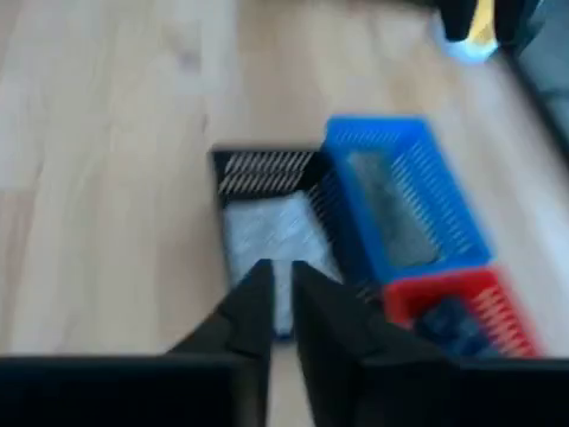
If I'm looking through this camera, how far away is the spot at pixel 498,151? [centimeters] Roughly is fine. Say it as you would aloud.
Fifty centimetres.
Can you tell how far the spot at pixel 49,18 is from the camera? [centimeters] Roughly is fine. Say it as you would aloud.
Thirty-seven centimetres.
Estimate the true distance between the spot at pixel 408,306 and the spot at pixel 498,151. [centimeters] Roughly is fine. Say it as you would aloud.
Thirty centimetres.
